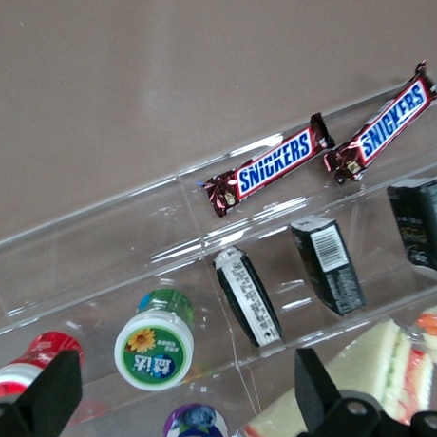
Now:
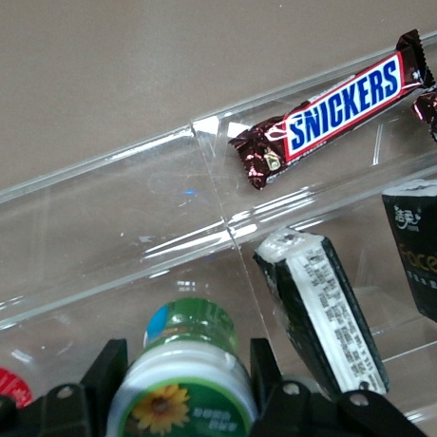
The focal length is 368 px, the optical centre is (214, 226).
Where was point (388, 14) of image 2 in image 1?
[312, 91]
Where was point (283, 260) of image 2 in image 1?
[220, 268]
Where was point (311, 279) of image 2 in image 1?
[235, 278]
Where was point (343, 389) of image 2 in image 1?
[256, 336]
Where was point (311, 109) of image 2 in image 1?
[253, 165]
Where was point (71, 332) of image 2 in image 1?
[100, 315]
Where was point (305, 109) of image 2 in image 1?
[249, 165]
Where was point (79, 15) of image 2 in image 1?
[99, 99]
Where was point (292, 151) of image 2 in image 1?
[241, 193]
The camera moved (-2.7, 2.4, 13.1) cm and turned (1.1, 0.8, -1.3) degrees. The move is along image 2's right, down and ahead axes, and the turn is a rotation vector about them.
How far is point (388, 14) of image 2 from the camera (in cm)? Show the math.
In image 1: (312, 91)
Lens distortion: small
With the camera's turn undone = (312, 91) rotated by (-1.1, -0.8, 1.3) degrees = (309, 102)
Parallax in y = 102 - 14 = 88 px
Pixels from centre = 102 - 226 = -124 px
Depth = (focal length * move down - pixels from centre * move ahead) / parallax = (368 * 2.4 - (-124) * 13.1) / 88 = (883.2 - (-1624.4)) / 88 = 2507.6 / 88 = 28.5 cm
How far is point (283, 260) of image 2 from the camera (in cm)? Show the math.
In image 1: (220, 268)
Lens distortion: small
With the camera's turn undone = (220, 268) rotated by (-1.1, -0.8, 1.3) degrees = (214, 275)
Parallax in x = 214 - 283 = -69 px
Pixels from centre = 214 - 214 = 0 px
Depth = (focal length * move right - pixels from centre * move ahead) / parallax = (368 * (-2.7) - 0 * 13.1) / (-69) = (-993.6 - 0) / (-69) = -993.6 / (-69) = 14.4 cm
